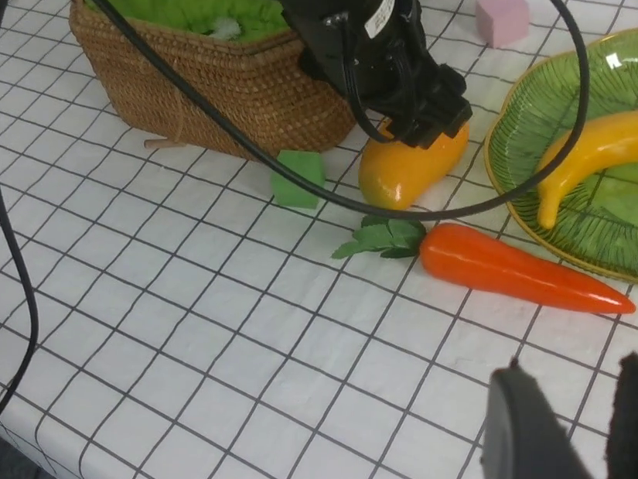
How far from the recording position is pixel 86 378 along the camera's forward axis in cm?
53.4

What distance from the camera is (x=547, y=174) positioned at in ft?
1.648

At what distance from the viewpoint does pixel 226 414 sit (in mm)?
493

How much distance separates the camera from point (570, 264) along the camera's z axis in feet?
1.679

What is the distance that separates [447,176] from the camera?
58.8 centimetres

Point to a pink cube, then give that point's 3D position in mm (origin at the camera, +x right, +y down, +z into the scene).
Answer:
(502, 17), at (167, -203, 652)

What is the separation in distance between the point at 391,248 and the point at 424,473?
0.167 meters

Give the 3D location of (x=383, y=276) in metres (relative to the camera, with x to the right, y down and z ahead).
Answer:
(0.049, 0.029, 0.538)

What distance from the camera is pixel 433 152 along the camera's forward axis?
21.64 inches

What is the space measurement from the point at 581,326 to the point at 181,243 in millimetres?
325

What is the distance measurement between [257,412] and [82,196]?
0.981ft

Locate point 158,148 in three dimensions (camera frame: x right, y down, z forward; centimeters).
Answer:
(-15.7, -8.8, 68.1)

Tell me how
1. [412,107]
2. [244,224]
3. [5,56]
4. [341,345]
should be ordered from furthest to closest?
[5,56] → [244,224] → [341,345] → [412,107]

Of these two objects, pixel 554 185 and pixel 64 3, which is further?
pixel 64 3

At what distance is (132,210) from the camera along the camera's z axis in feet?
2.095

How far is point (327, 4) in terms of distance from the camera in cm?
34.3

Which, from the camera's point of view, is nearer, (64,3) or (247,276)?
(247,276)

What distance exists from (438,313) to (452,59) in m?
0.284
